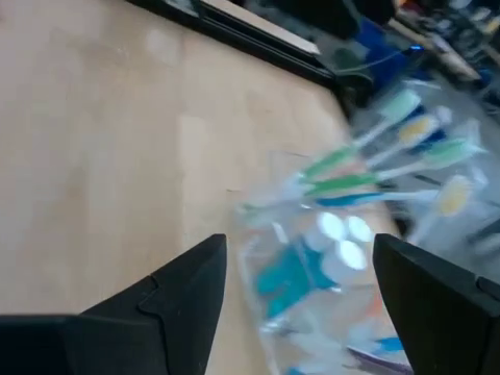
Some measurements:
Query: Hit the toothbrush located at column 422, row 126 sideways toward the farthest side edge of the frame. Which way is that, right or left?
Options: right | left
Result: left
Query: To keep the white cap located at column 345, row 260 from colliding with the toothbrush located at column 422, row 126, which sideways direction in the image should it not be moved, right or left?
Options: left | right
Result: right
